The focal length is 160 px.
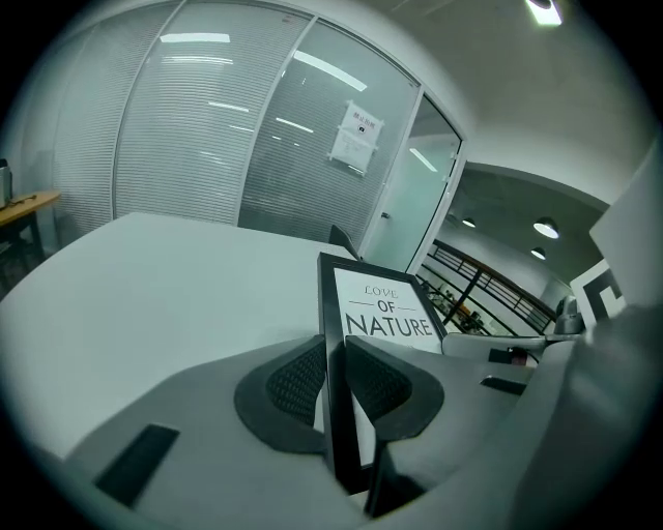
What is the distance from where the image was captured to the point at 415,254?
7.530ft

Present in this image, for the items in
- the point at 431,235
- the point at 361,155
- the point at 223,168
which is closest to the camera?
the point at 223,168

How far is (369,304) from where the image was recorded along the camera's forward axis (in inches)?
6.03

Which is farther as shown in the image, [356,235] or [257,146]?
[356,235]

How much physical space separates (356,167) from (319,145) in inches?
15.04

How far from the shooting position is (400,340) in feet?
0.458

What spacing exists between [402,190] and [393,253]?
1.125 metres

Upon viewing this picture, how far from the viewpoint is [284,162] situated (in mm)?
1052

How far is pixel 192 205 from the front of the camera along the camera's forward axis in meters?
0.930

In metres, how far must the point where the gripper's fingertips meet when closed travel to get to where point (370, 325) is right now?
0.041

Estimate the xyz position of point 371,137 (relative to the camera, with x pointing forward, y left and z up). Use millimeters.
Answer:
(1161, -334, 1127)

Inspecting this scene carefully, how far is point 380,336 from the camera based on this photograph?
13.6cm

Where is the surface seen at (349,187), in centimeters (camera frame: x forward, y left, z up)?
(134.9, -14.3, 68.6)

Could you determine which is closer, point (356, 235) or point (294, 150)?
point (294, 150)

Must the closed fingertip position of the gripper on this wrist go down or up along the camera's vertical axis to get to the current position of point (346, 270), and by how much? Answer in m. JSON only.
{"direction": "up", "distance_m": 0.044}

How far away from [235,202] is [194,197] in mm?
340

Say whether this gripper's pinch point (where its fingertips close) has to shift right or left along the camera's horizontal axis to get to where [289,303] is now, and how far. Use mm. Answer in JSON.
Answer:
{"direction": "left", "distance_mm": 106}

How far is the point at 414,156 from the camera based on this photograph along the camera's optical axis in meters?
2.194

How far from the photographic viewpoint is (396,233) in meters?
2.618

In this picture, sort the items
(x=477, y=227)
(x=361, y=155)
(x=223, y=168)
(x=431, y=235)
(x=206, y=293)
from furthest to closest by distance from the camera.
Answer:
1. (x=477, y=227)
2. (x=431, y=235)
3. (x=361, y=155)
4. (x=223, y=168)
5. (x=206, y=293)

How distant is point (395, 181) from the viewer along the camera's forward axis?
261.1 cm

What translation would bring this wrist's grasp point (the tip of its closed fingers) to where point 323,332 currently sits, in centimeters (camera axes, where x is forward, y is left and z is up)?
(1.4, 1.7, -0.5)

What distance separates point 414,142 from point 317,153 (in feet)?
7.242

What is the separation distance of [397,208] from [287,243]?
2538mm

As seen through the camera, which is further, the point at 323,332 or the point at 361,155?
the point at 361,155

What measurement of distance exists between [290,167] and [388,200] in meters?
2.218

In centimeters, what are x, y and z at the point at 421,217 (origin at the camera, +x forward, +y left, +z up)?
(221.2, -135.8, 70.0)
